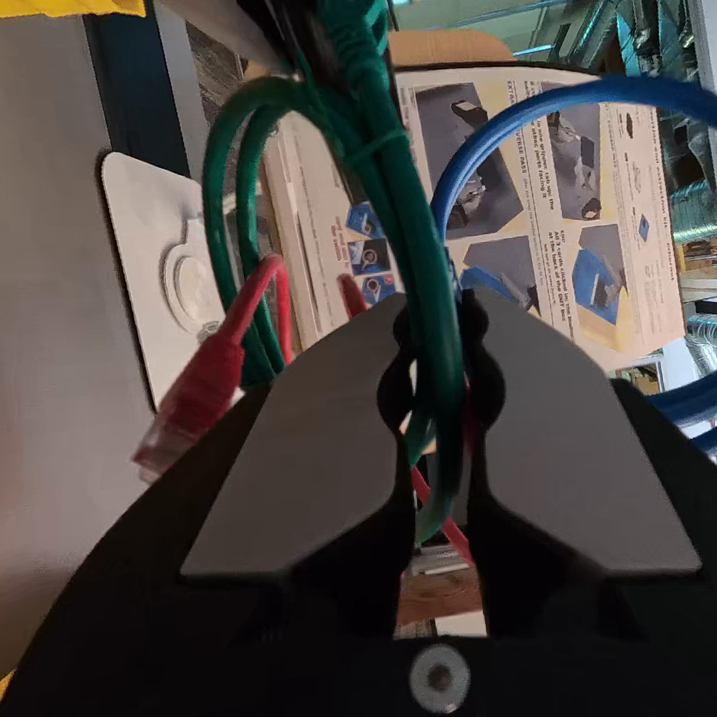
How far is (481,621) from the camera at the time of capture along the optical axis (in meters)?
4.505

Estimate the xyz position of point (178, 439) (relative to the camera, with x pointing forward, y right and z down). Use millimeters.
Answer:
(114, -35, 16)

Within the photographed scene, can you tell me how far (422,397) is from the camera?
0.356ft

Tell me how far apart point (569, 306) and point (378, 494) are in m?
0.414

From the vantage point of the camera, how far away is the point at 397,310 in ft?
0.381

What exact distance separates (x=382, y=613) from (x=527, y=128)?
43.0 centimetres

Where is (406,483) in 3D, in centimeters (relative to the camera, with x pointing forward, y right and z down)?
(7.7, 0.8, 1.8)

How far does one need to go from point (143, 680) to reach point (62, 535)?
12.67 inches

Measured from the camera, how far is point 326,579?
0.070 meters

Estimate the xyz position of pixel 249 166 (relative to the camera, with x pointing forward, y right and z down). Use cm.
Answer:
(15.4, -3.0, -5.7)

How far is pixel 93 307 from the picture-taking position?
0.392 meters

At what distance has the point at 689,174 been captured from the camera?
3637 mm

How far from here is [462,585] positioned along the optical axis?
2898mm

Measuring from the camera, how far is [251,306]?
0.143 meters

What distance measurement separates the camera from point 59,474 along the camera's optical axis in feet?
1.132
